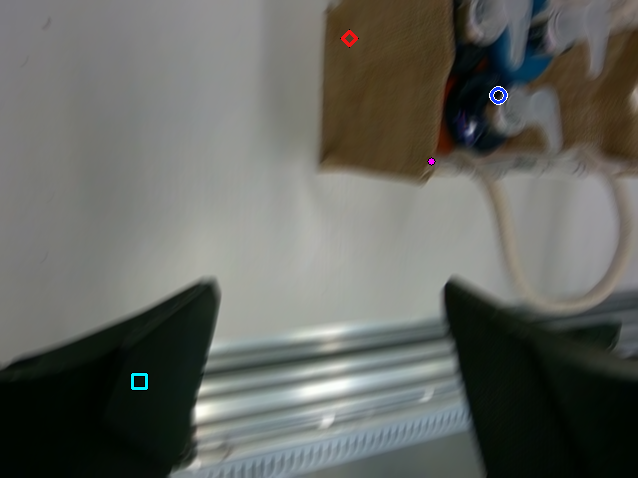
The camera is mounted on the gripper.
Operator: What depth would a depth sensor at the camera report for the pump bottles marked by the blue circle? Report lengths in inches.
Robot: 9.3
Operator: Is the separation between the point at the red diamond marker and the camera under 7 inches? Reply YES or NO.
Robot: NO
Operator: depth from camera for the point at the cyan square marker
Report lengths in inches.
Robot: 3.6
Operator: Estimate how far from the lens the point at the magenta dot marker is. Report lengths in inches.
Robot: 8.5
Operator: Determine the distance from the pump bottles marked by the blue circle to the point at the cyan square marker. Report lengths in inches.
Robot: 9.5
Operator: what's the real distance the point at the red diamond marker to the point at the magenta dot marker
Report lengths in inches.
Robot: 6.1
